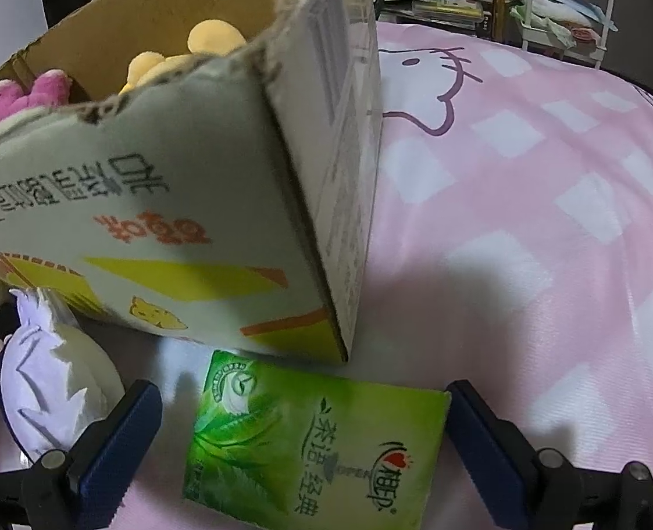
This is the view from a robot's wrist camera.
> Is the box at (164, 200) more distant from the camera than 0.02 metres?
yes
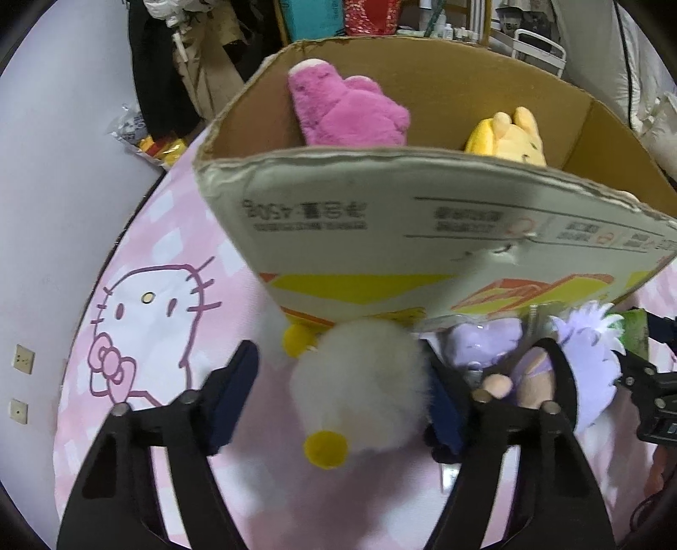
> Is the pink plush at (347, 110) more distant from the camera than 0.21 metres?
no
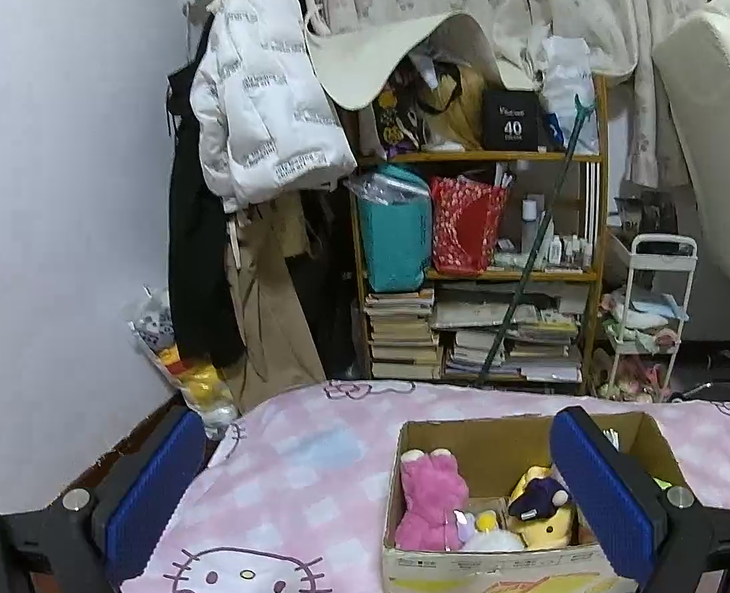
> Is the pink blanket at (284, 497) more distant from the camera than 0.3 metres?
yes
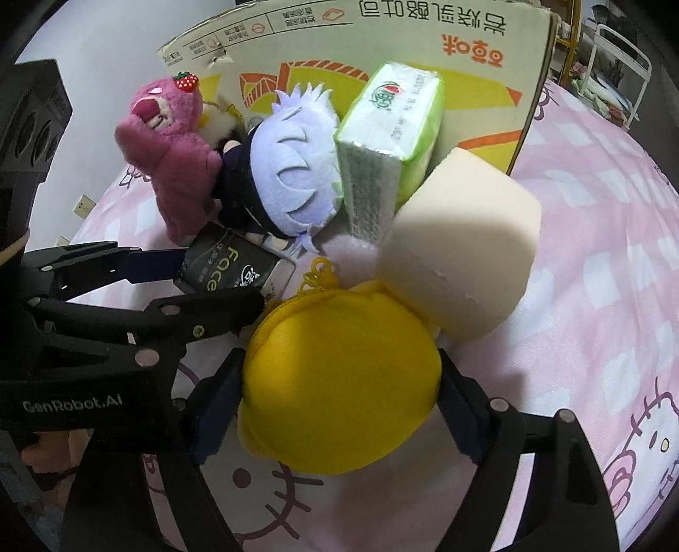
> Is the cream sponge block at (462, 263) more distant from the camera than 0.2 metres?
no
